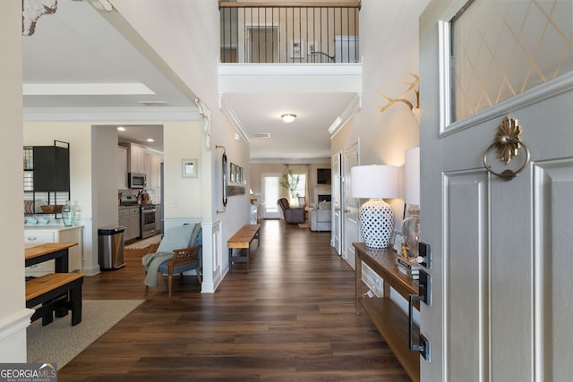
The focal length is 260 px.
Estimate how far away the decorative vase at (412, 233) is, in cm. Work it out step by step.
Edge pixels: (412, 205), (409, 256)
Physical size ~ 36.6 cm
Apparent size = sqrt((412 - 409)**2 + (256 - 205)**2) = 51 px
Distance from the camera = focal length * physical size / apparent size = 260 * 36.6 / 51 = 186.6 cm
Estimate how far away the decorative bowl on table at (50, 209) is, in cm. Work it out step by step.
Edge pixels: (40, 208), (63, 208)
Physical size ~ 34.5 cm
Apparent size = 63 - 40 = 23 px
Distance from the camera = focal length * physical size / apparent size = 260 * 34.5 / 23 = 390.0 cm
